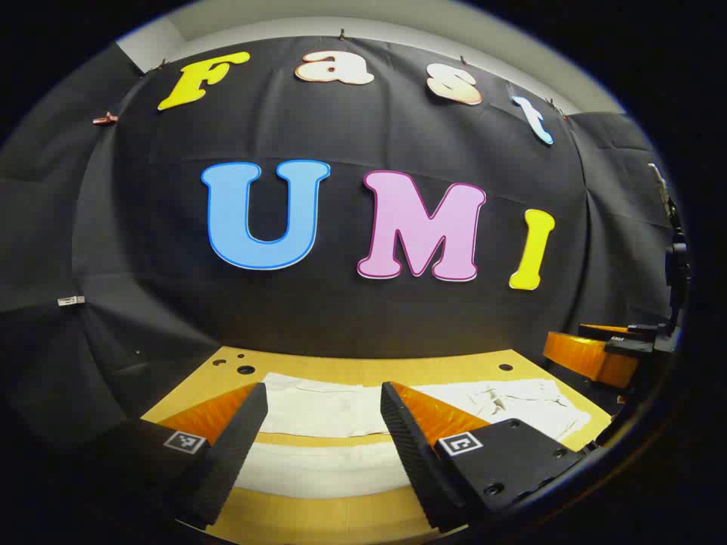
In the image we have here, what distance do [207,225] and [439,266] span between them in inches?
23.70

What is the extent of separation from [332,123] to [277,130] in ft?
0.453

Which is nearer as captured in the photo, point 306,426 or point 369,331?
point 306,426

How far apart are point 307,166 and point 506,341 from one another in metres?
0.863

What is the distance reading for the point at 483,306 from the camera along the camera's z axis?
2.165ft

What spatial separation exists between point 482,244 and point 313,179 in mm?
477

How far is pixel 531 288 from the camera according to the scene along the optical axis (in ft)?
2.198

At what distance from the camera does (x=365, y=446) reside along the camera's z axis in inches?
13.02

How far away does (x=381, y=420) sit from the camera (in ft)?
1.353

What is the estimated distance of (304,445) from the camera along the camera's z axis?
31.6cm

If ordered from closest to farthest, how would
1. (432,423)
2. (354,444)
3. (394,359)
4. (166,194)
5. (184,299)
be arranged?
(432,423), (354,444), (166,194), (184,299), (394,359)

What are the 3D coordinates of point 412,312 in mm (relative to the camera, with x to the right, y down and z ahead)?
(135, 121, 645)

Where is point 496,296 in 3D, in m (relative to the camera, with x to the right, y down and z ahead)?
(0.408, 0.078, 0.657)

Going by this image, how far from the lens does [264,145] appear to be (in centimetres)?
47.6

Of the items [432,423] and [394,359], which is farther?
[394,359]

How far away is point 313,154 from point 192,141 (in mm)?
343

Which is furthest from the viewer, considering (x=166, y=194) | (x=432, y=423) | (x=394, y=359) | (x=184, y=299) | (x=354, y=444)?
(x=394, y=359)

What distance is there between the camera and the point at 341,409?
0.445 m

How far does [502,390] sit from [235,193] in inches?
34.29

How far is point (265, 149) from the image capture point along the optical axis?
0.478 m

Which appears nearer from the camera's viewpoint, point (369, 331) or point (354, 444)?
point (354, 444)

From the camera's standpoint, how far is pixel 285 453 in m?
0.286

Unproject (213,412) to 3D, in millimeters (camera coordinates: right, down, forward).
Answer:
(-77, 86, 90)
